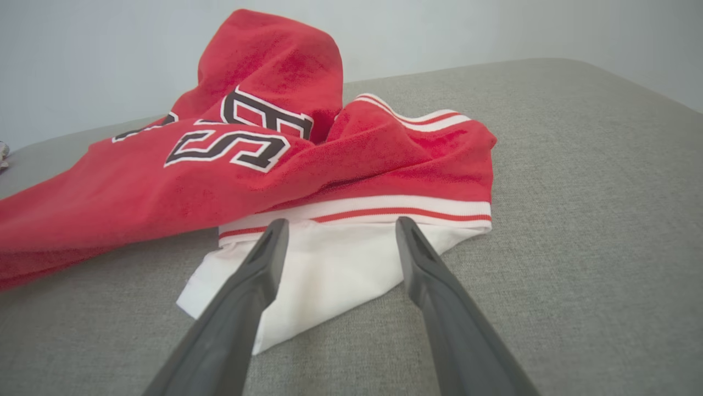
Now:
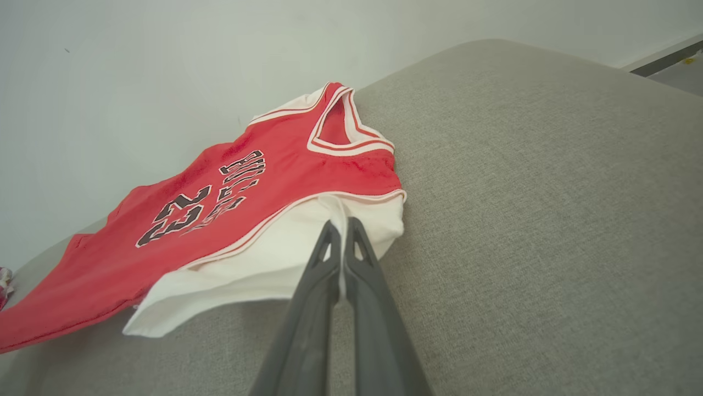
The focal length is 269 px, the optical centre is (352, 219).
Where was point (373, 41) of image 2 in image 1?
[457, 28]
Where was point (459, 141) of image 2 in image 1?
[569, 141]
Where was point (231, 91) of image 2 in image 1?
hidden
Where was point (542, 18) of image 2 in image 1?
[625, 63]
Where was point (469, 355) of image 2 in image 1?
[589, 367]
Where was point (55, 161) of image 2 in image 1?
[86, 48]
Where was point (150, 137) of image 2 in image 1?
[194, 53]
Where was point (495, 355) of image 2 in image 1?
[622, 374]
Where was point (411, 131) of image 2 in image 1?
[510, 119]
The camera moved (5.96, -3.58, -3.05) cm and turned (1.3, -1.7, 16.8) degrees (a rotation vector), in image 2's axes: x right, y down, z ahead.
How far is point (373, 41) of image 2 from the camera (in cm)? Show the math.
In image 1: (457, 28)
Lens distortion: small
Corrected for the turn = (457, 28) rotated by (-1.3, 1.7, -16.8) degrees = (406, 12)
Parallax in x = 406 - 373 = 33 px
Pixels from centre = 406 - 352 = 54 px
Depth = (focal length × move right - pixels from centre × move ahead) / parallax = (269 × 5.96 - 54 × (-3.05)) / 33 = (1603.24 - (-164.7)) / 33 = 1767.94 / 33 = 53.6 cm
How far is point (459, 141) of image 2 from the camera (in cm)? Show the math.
In image 1: (569, 141)
Lens distortion: small
Corrected for the turn = (569, 141) rotated by (-1.3, 1.7, -16.8) degrees = (549, 85)
Parallax in x = 549 - 459 = 90 px
Pixels from centre = 549 - 352 = 197 px
Depth = (focal length × move right - pixels from centre × move ahead) / parallax = (269 × 5.96 - 197 × (-3.05)) / 90 = (1603.24 - (-600.85)) / 90 = 2204.09 / 90 = 24.5 cm
